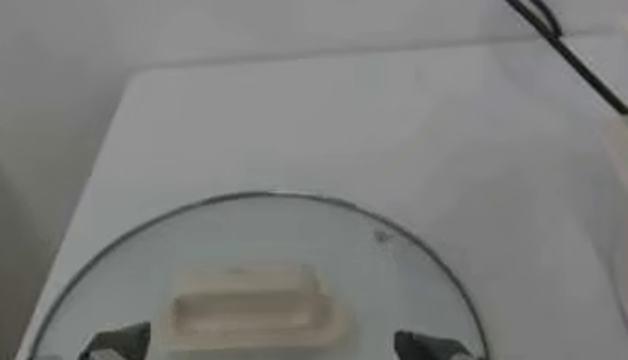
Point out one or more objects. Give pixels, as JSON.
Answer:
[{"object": "glass lid", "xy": [257, 239]}]

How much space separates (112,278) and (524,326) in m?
0.264

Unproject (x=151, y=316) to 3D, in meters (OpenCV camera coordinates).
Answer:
(-0.105, 0.088, 0.376)

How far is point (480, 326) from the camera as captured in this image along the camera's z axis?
0.366 metres

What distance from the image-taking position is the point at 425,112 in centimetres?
54.4

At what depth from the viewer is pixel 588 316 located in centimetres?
37.3

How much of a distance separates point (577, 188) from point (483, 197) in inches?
2.65

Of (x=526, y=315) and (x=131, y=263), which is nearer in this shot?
(x=526, y=315)

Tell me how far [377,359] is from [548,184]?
0.203 metres

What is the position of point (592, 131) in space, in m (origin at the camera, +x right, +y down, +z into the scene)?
(0.221, -0.039, 0.514)

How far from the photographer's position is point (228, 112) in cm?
55.4

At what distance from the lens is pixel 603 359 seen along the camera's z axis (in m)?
0.350

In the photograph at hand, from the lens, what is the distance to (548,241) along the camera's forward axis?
422mm

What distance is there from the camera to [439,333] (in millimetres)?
364

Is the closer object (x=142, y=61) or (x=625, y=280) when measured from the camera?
(x=625, y=280)

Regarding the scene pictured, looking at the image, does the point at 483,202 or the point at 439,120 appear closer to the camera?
the point at 483,202

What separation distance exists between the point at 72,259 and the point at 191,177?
0.117 m

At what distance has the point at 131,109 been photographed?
1.865 feet
